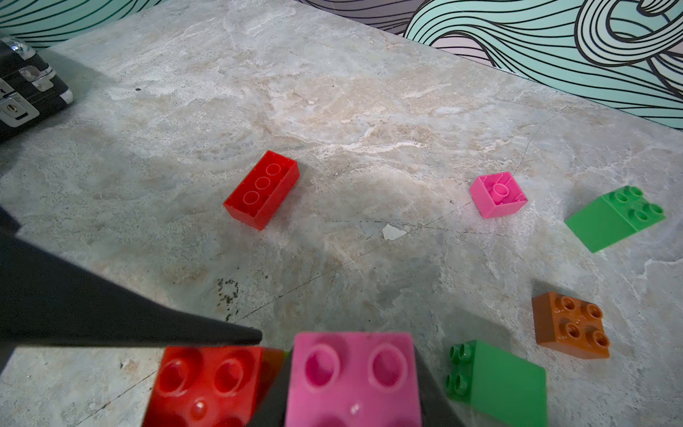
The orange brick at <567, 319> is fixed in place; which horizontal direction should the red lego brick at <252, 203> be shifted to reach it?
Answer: right
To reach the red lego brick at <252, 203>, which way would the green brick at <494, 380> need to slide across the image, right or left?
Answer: left
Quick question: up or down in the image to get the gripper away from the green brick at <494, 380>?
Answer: up
